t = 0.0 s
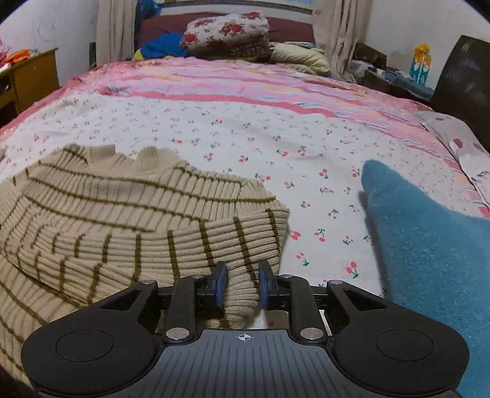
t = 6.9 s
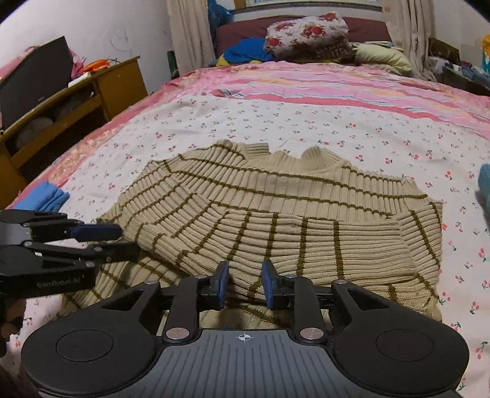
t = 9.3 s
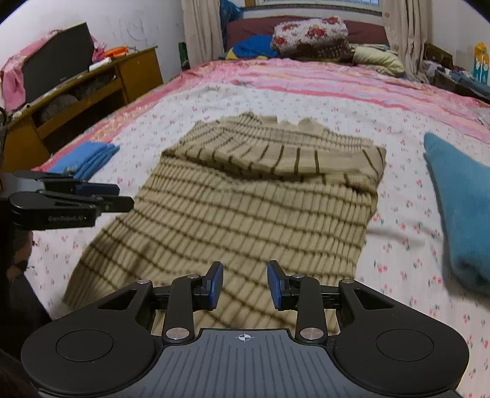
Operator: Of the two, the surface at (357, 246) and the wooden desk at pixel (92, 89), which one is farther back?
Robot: the wooden desk at pixel (92, 89)
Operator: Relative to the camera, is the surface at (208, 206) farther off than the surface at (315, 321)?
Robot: yes
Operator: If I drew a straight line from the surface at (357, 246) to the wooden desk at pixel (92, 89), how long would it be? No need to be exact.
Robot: ~152 centimeters
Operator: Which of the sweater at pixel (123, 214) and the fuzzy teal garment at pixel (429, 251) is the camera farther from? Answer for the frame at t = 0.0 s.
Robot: the sweater
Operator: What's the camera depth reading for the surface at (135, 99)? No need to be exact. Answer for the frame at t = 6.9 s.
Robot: ~126 centimeters
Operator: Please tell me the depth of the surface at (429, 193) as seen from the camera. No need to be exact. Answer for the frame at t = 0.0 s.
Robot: ~33 centimeters
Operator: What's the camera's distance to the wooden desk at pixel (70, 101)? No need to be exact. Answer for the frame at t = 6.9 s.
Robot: ~88 centimeters
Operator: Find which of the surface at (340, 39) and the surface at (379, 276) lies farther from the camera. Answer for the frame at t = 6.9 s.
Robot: the surface at (340, 39)
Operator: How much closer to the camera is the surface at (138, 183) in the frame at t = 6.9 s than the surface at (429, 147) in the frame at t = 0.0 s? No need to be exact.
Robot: 22 centimeters
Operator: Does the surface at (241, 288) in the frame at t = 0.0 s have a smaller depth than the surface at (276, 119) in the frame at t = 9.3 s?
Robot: yes
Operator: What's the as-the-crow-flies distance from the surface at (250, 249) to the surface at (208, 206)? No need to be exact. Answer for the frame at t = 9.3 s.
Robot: ~9 centimeters
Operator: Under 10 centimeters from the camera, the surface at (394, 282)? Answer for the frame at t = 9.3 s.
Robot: no
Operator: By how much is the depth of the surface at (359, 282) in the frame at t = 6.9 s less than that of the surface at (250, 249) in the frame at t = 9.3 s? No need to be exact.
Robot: 12 centimeters
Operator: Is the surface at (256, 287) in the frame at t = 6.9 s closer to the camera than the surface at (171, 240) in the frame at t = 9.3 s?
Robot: yes
